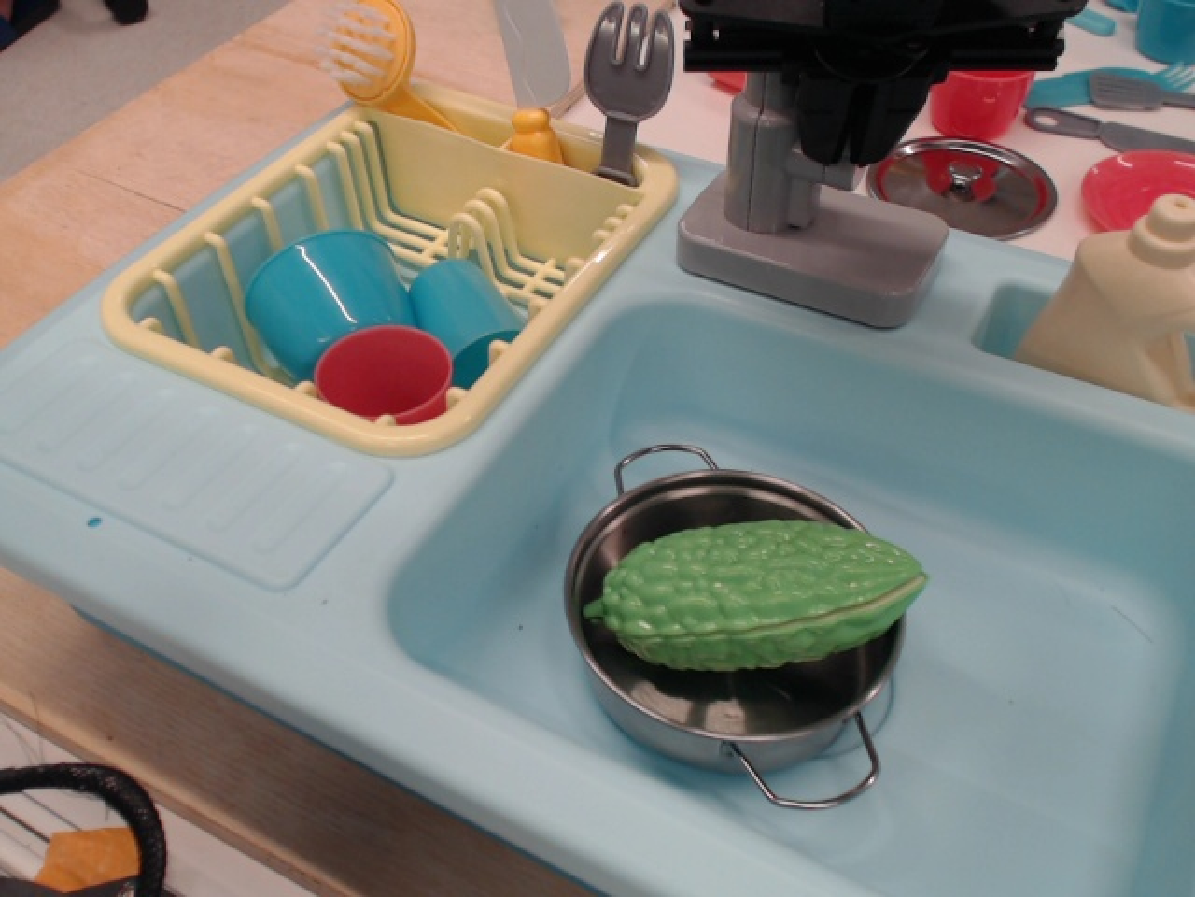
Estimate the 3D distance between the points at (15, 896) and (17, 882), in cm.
0.3
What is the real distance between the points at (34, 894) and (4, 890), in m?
0.007
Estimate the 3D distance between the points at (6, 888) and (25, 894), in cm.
0.5
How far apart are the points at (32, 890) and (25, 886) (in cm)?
0.2
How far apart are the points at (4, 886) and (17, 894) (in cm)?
0.4
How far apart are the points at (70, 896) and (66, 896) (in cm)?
0.1
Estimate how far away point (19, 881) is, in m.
0.261
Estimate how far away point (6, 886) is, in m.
0.260
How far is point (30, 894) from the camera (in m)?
0.259
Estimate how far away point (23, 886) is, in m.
0.260
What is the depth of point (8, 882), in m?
0.261
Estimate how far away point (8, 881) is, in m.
0.261
